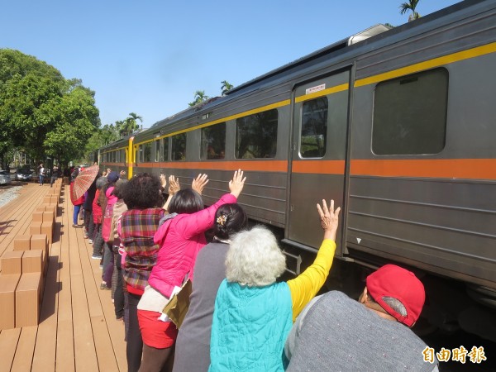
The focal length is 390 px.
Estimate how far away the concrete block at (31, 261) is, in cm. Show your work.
Opposite edges: (33, 249), (33, 272)
Real size: about 29.8 cm
Size in pixels = 272 - 249 = 23 px
Distance from the camera = focal length * real size / size in pixels = 390 * 29.8 / 23 = 505.3 cm
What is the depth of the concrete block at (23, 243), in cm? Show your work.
Opposite edges: (13, 242), (30, 242)
Real size: about 26.4 cm
Size in pixels = 30 - 13 = 17 px
Distance from the camera = focal length * real size / size in pixels = 390 * 26.4 / 17 = 605.6 cm
